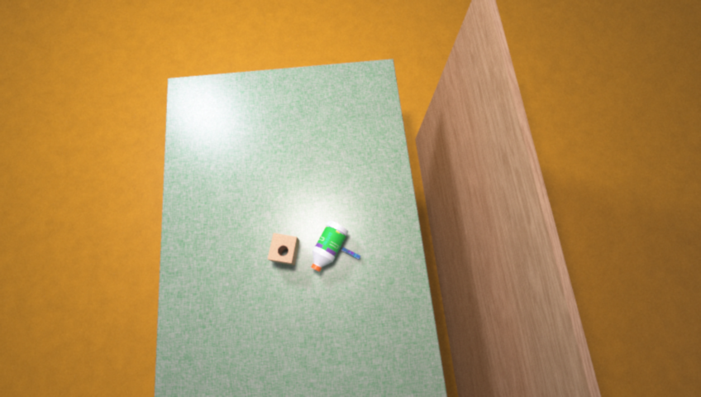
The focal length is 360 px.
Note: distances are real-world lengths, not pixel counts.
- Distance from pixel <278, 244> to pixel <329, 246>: 14.7 cm
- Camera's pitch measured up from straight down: 16 degrees
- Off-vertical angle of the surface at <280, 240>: 90 degrees
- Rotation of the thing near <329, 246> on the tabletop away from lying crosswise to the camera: 63 degrees
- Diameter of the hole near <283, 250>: 3.2 cm
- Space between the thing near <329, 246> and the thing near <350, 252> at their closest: 1.0 cm
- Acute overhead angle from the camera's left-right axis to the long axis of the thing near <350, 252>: 26 degrees
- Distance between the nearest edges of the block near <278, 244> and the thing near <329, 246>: 4.9 cm
